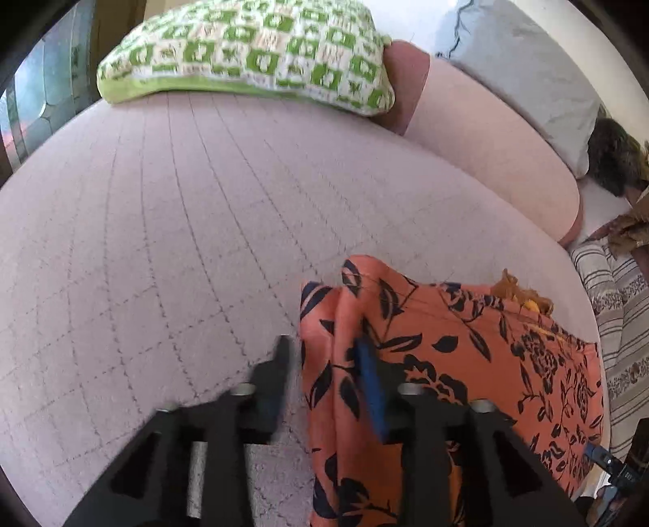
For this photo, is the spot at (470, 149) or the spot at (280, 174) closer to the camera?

The spot at (280, 174), it seems.

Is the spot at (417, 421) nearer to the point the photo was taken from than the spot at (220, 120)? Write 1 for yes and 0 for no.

1

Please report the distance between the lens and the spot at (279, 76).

Looks like 27.2 cm.

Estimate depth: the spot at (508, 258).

Its depth is about 29.9 cm.

